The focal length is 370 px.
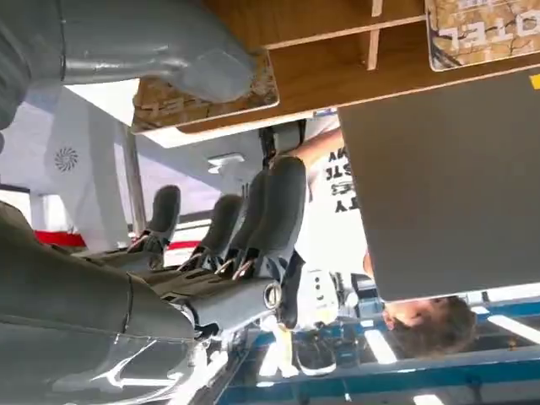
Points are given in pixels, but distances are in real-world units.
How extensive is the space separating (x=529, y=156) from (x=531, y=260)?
77mm

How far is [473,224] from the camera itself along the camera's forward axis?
0.873 ft

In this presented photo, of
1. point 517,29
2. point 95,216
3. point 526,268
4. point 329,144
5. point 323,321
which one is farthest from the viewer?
point 323,321

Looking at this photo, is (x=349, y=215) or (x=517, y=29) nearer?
(x=517, y=29)

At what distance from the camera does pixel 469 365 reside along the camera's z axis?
148.14 inches

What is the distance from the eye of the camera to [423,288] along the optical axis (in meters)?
0.26

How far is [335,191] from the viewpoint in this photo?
1045mm

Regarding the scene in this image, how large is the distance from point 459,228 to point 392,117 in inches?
3.90

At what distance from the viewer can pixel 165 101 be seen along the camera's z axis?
14.1cm

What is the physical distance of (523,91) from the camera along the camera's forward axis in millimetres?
291

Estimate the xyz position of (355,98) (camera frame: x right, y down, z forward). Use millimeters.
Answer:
(40, -49, 173)

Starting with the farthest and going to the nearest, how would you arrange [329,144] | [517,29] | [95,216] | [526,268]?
1. [95,216]
2. [329,144]
3. [526,268]
4. [517,29]

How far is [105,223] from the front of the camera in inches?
52.13

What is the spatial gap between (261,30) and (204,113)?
0.137 ft

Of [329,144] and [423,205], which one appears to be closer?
[423,205]

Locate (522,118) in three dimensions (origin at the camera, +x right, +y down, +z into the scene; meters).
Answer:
(0.190, -0.063, 0.284)

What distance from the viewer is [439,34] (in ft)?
0.49

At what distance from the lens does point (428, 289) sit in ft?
0.84

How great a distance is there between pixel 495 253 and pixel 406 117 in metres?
0.12

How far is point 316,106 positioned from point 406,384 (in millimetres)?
4230

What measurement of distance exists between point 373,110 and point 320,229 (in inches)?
30.77

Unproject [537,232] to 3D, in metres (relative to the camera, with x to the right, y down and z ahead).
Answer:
(0.183, 0.021, 0.259)

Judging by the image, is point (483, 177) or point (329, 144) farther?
point (329, 144)
